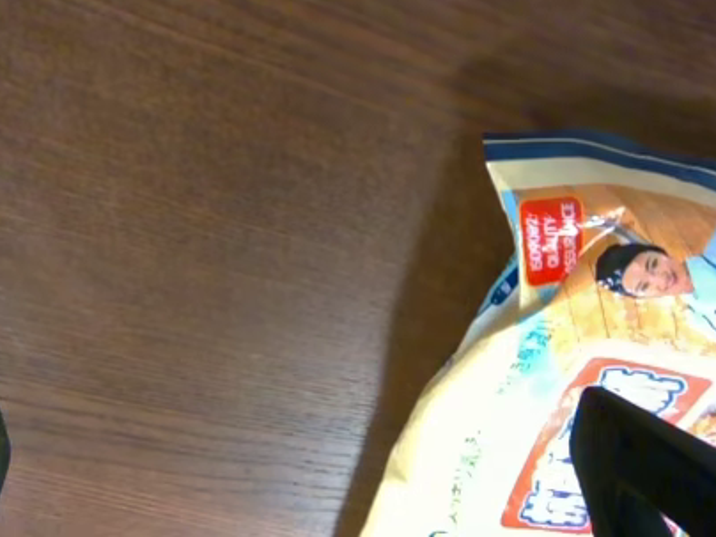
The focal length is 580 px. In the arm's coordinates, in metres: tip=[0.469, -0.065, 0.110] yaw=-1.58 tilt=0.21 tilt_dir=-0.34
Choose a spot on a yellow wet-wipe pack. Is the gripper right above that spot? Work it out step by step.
Yellow wet-wipe pack: pixel (672, 296)
Where the gripper would land: (269, 229)
Offset right in the picture ~ 0.120 m
Offset up in the picture ~ -0.008 m
Picture right, in the arm's axes = (cos(yaw), sin(yaw)) = (cos(-1.58), sin(-1.58)) = (-0.009, -1.000)
Picture up, in the arm's axes = (-sin(yaw), cos(yaw)) = (1.000, -0.009)
Move = offset right * picture right + offset up * picture up = 0.120 * (-0.009, -1.000) + (-0.008) * (1.000, -0.009) = (-0.009, -0.120) m
Target = tip + move = (0.469, -0.065) + (-0.009, -0.120) = (0.460, -0.185) m
Distance to move = sqrt((-0.009)**2 + (-0.120)**2) = 0.120 m
Lined up (within 0.02 m)? 0.120 >= 0.02, so no
